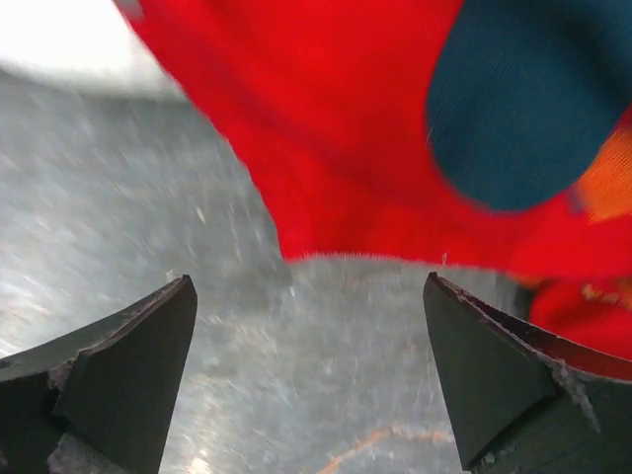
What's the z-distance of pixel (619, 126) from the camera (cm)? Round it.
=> 16 centimeters
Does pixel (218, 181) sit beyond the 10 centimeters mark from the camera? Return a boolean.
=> True
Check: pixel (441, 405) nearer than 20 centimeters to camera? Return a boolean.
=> False
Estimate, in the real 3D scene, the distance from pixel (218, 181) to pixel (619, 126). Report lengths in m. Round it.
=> 0.22 meters
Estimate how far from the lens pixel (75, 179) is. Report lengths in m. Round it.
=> 0.26 meters
